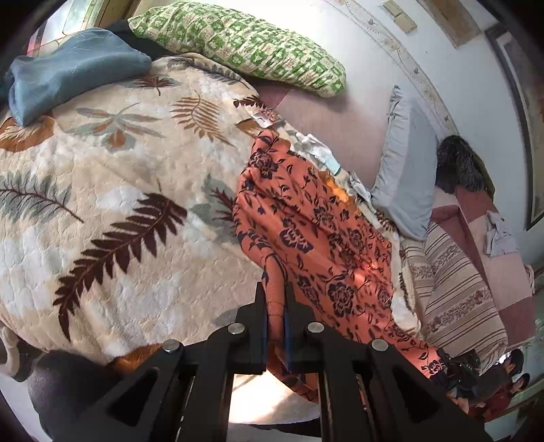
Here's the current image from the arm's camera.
**What distance separates the leaf-print blanket at <112, 190> from the orange floral garment at <323, 231>? Roughly is fine. Don't use digits.**
Fifteen inches

**What depth does the camera see the leaf-print blanket at <112, 190> at? Roughly is fine. Don't use digits.**
Seven inches

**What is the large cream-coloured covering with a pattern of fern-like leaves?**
It is a blanket or bedspread spread over the bed.

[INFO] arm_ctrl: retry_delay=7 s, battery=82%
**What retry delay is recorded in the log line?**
The recorded retry delay is 7 s.

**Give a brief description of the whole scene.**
A bed is covered with a cream leaf-print spread, and an orange-red garment with a dark pattern lies across it. Pillows and folded cloths are placed around the edges. Dark gripper parts reach in from the bottom of the view.

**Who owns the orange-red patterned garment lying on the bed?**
The photo can't tell us who owns the garment.

